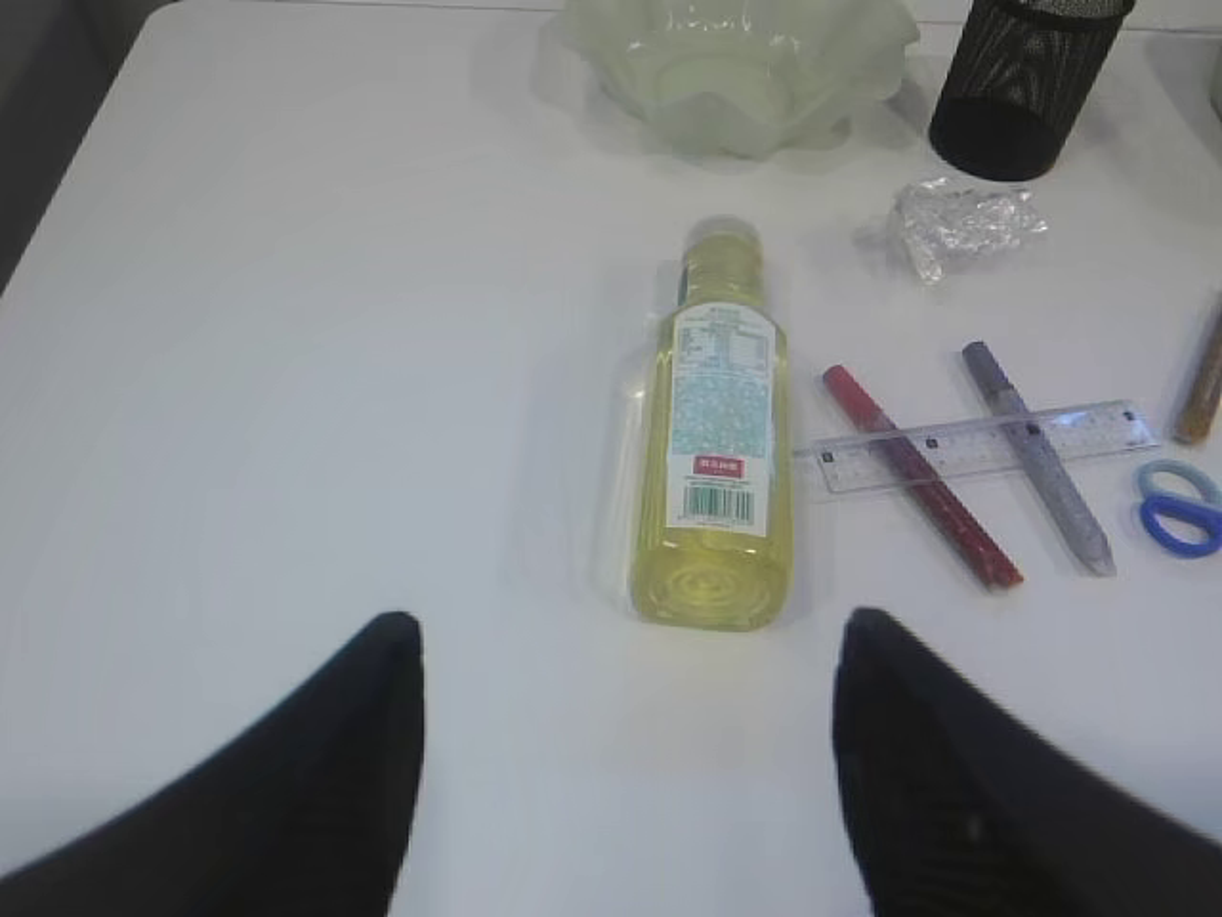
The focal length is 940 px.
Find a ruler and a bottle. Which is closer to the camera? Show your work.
Ruler: at (969, 447), depth ≈ 43.5 cm
Bottle: at (715, 535), depth ≈ 34.1 cm
Depths: 34.1 < 43.5
Answer: bottle
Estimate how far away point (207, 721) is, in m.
0.36
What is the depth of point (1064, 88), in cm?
53.4
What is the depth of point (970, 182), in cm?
57.9
